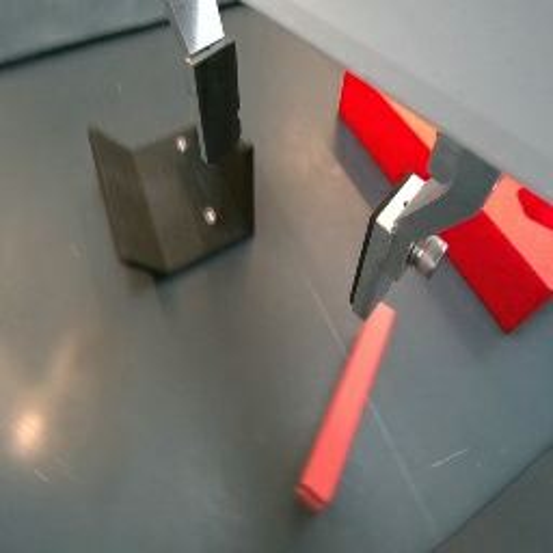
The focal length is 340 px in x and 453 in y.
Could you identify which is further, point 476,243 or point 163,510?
point 476,243

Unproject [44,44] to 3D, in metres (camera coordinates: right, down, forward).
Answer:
(-0.263, -0.203, 0.389)

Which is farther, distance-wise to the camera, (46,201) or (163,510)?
(46,201)

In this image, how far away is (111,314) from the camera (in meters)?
0.26

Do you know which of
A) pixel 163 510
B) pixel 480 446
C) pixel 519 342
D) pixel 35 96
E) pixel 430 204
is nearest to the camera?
pixel 430 204

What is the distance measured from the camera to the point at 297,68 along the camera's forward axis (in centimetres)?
40.1

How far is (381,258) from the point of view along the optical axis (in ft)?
0.37

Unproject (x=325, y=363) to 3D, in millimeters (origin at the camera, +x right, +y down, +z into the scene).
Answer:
(40, 48, 247)

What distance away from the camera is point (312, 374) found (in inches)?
9.57

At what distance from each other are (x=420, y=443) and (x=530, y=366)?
103 millimetres

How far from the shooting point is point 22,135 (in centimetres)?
33.9

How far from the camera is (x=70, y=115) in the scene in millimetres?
354

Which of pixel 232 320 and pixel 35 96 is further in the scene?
pixel 35 96

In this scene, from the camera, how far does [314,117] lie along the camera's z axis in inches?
14.31

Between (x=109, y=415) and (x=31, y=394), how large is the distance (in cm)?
5.7

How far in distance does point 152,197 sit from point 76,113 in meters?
0.14

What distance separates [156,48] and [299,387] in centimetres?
35.6

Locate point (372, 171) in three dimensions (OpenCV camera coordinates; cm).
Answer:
(10.1, -7.7, 33.1)

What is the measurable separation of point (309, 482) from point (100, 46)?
0.44 m

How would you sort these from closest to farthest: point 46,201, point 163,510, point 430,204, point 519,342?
point 430,204 → point 163,510 → point 519,342 → point 46,201

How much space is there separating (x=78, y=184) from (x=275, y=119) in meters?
0.20

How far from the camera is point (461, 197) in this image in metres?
0.09

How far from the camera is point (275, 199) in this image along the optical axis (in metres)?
0.31
